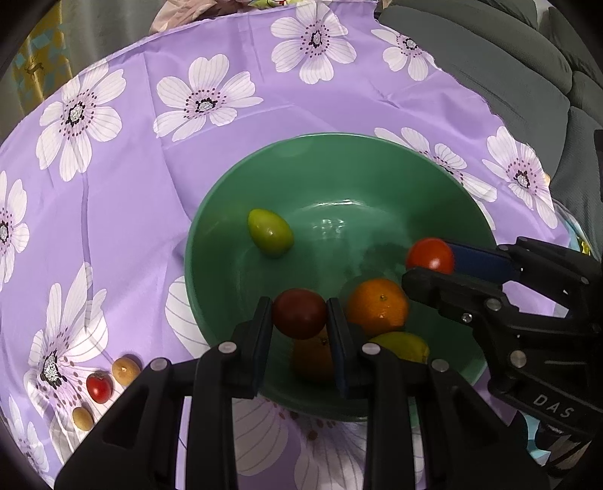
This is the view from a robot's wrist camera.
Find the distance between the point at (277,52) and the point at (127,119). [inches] About 14.5 inches.
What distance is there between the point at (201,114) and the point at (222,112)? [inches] About 2.1 inches.
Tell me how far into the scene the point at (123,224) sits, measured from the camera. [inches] About 8.9 inches.
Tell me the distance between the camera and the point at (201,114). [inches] About 14.9 inches.
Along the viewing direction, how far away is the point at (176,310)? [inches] About 6.0 inches.
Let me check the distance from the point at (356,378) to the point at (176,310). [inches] About 5.6 inches.
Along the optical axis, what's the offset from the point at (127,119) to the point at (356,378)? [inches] About -9.4 inches.
